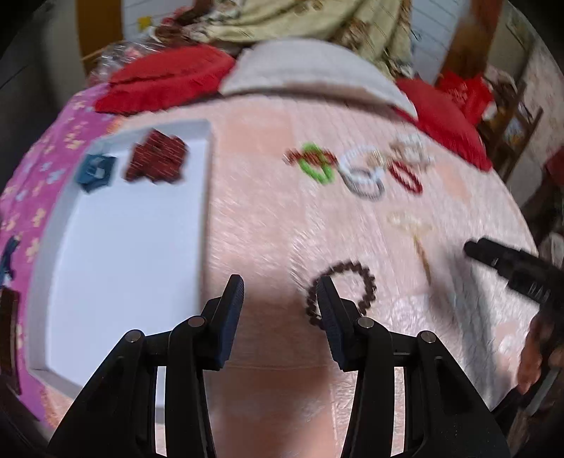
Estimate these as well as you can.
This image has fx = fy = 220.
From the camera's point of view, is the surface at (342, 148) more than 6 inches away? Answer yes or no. yes
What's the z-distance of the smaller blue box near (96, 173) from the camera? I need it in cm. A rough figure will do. 21 centimeters
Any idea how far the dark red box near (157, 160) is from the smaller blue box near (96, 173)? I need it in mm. 108 millimeters
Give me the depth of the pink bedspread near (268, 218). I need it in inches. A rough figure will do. 9 inches
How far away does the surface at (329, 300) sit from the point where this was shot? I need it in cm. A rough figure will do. 9 centimeters
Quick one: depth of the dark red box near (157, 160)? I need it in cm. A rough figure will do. 22 centimeters
